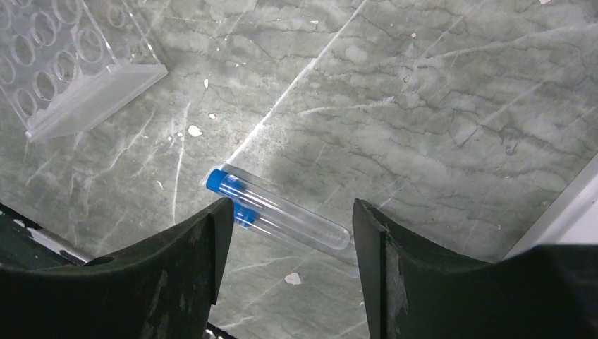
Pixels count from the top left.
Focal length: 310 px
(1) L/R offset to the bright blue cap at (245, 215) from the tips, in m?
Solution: Left by 0.028 metres
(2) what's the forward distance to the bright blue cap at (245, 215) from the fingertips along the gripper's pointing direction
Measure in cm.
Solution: 0.9 centimetres
